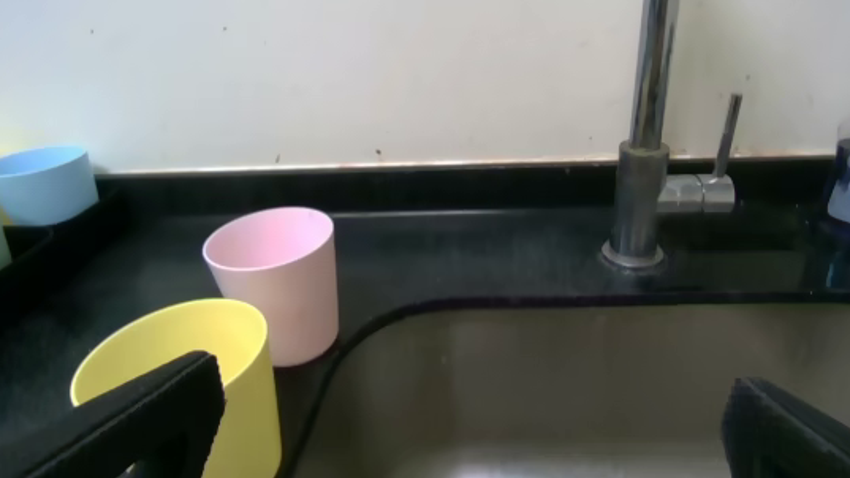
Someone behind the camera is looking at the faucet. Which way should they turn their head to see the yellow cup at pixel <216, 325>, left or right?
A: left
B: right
A: left
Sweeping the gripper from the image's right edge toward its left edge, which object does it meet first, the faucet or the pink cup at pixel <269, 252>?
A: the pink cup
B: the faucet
B: the faucet
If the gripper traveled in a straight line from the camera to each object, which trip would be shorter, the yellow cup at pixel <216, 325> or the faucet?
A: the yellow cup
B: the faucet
A: the yellow cup
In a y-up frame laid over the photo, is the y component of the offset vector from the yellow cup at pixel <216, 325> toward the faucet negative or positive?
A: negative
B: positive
B: positive
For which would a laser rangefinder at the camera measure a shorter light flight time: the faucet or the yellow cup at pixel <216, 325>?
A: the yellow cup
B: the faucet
A: the yellow cup
